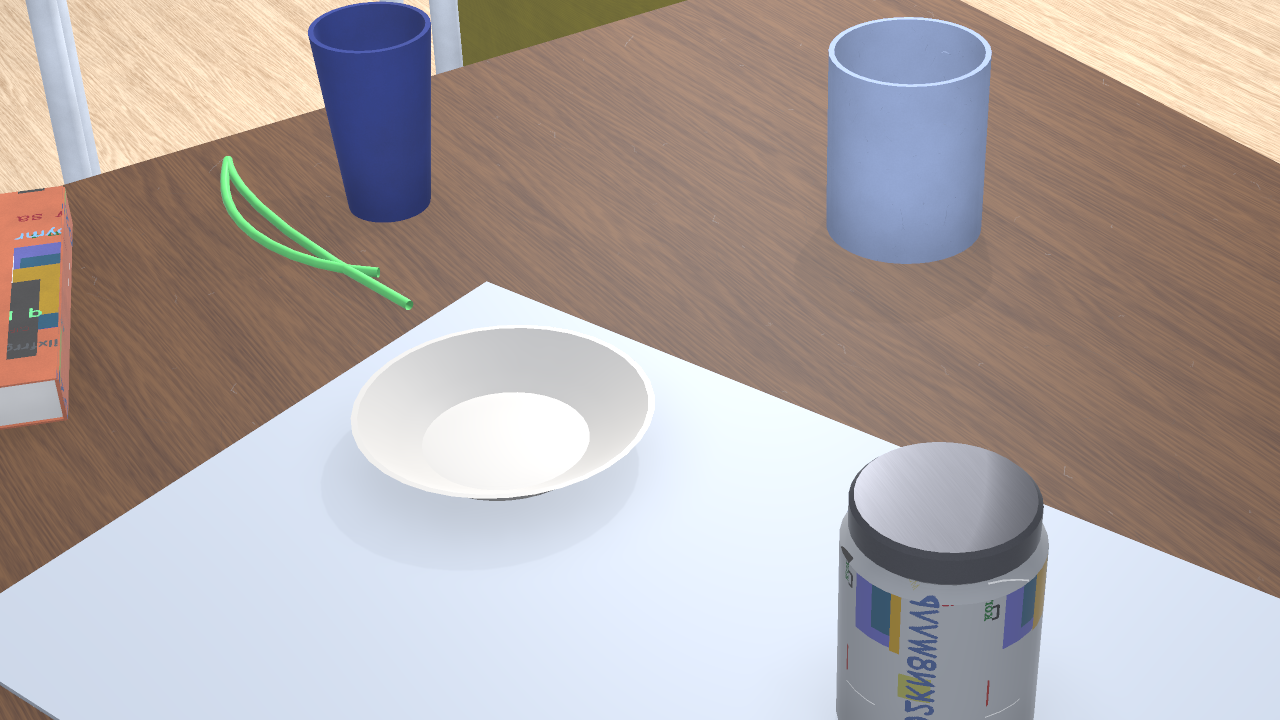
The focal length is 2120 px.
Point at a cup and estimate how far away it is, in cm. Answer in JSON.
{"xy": [378, 104], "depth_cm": 116.0}
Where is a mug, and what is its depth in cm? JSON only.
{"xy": [907, 138], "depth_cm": 110.7}
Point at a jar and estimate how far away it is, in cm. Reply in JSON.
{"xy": [940, 587], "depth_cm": 76.7}
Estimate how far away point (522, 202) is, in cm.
122.2
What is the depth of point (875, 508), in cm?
78.2
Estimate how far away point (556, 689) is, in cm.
87.2
